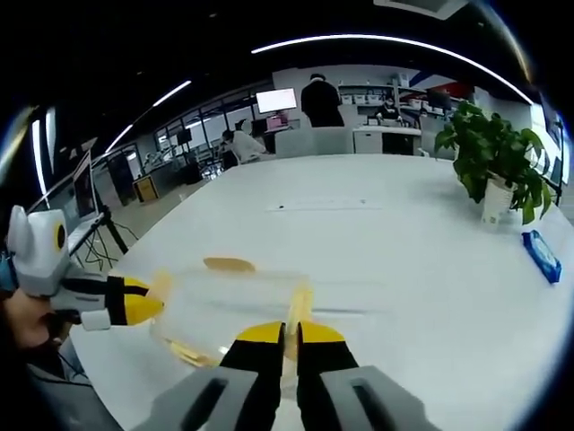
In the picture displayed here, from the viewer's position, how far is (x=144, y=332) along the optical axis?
0.685 ft

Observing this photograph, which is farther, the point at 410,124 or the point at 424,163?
the point at 410,124

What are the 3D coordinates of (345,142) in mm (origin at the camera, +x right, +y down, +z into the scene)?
(302, -465, 880)

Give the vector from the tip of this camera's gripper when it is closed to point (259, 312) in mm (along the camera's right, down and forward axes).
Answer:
(-45, 41, 79)

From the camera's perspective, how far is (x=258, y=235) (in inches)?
15.52

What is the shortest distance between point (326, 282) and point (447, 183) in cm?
60.2

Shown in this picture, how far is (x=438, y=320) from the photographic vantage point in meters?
0.16

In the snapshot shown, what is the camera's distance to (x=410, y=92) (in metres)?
2.52

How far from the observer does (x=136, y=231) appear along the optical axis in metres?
2.17

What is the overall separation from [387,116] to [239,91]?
3323 millimetres

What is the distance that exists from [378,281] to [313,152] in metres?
0.86

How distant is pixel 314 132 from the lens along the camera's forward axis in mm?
894

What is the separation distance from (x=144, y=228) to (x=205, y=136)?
3.02 m

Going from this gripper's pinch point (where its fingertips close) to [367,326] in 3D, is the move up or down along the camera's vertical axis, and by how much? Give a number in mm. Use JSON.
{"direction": "down", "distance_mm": 59}

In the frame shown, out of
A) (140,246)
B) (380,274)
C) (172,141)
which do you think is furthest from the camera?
(172,141)

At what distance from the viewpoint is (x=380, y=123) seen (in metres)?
2.67

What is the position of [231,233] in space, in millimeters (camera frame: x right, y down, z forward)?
(-130, 7, 419)

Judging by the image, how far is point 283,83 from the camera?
3.18m

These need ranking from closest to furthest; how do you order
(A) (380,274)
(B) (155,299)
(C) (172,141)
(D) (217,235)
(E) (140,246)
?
(B) (155,299) → (A) (380,274) → (D) (217,235) → (E) (140,246) → (C) (172,141)

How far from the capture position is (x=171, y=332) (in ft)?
0.64

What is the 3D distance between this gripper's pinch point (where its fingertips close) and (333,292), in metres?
0.13

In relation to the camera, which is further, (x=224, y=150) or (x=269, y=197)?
(x=224, y=150)

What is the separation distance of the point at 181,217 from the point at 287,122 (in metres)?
2.35

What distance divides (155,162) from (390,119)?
515.6 centimetres

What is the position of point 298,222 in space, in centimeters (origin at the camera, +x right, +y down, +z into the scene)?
(2.2, -1.9, 41.3)

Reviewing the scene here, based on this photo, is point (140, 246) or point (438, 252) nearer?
point (438, 252)

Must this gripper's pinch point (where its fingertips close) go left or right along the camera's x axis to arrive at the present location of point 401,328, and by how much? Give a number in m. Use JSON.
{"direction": "right", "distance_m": 0.124}
